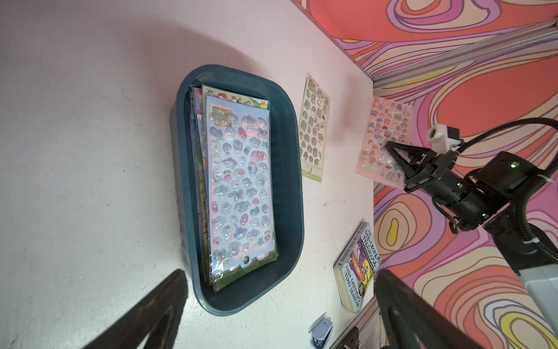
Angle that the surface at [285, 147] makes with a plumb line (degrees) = 19 degrees
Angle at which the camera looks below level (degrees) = 45 degrees
